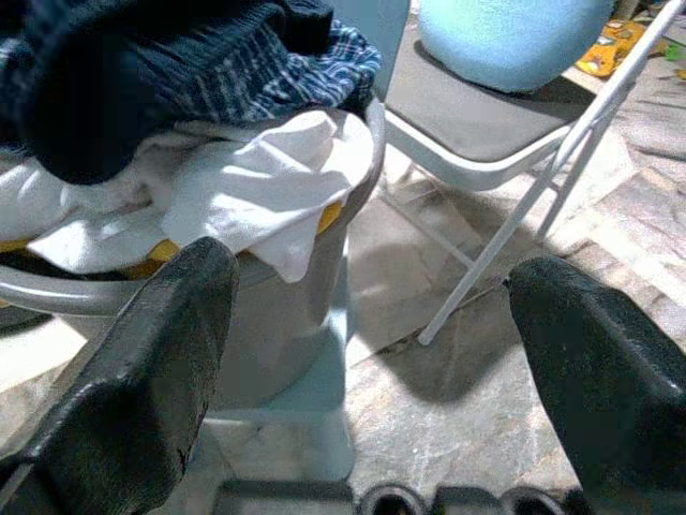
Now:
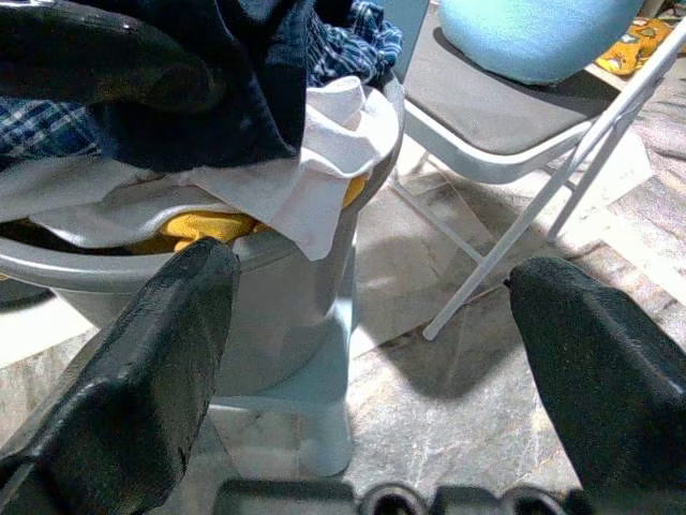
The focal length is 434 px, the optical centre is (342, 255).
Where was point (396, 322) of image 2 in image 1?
[391, 329]
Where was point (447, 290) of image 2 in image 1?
[440, 295]
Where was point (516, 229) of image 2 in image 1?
[504, 232]
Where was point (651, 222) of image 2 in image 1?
[636, 219]
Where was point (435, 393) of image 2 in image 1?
[433, 397]
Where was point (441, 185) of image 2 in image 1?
[430, 191]
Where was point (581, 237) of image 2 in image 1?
[569, 237]
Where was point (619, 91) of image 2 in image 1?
[595, 95]
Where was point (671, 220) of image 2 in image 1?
[656, 216]
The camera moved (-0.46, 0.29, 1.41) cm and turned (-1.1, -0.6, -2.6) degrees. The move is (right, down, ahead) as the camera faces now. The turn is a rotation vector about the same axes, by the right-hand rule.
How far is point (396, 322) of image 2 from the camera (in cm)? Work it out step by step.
In image 1: (391, 329)
Lens distortion: small
Corrected for the turn = (391, 329) rotated by (1.1, 0.6, 2.6) degrees = (392, 323)
Shift in x = 392 - 396 = -4 px, too small to triangulate
Depth by eye: about 87.2 cm
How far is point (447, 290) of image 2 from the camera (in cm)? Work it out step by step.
In image 1: (440, 295)
Lens distortion: small
Corrected for the turn = (440, 295) rotated by (1.1, 0.6, 2.6) degrees = (443, 291)
Shift in x = 443 - 447 = -4 px, too small to triangulate
Depth by eye: about 92.3 cm
